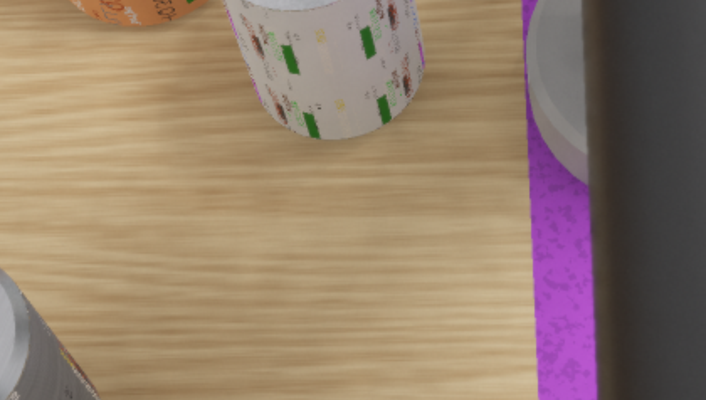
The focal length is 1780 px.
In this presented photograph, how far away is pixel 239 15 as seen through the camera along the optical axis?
2.218 feet

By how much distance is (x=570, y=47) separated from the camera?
2.337 feet

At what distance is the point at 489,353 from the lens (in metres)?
0.698

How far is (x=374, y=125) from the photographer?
0.739 m

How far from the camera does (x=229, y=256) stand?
0.732 meters
